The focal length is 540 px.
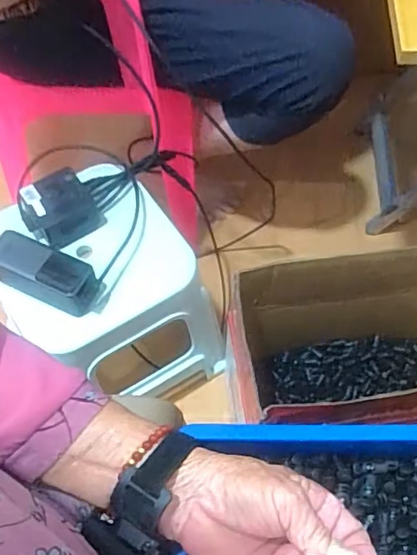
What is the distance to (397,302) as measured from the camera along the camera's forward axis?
821 millimetres

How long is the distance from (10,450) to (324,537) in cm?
20.2

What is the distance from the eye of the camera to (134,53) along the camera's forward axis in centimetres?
78.8

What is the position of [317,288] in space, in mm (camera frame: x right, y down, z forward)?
(154, 23, 766)

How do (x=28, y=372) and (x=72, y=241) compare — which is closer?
(x=28, y=372)

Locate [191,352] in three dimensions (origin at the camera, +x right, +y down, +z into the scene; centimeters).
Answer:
(-2.6, 12.6, 84.6)

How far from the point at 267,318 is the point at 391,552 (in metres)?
0.47

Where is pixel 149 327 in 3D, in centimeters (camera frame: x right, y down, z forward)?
(-8.0, 7.6, 74.7)

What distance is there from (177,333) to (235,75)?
410 mm

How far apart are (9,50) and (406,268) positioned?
0.60 meters

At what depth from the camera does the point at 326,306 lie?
816 mm

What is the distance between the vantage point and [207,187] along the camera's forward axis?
115.8 cm

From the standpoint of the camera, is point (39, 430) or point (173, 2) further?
point (173, 2)

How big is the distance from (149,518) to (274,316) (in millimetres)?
543

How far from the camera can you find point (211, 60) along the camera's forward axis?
797 millimetres

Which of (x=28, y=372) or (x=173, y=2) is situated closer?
(x=28, y=372)

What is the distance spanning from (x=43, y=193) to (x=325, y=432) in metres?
0.53

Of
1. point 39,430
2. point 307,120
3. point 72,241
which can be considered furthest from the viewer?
point 307,120

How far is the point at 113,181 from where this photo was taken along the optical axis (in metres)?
0.82

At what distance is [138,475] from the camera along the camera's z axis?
1.018ft

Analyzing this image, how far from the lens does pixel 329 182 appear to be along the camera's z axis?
1.21m

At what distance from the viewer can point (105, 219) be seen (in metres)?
0.80

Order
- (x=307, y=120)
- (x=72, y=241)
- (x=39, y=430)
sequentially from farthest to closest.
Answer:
(x=307, y=120) → (x=72, y=241) → (x=39, y=430)
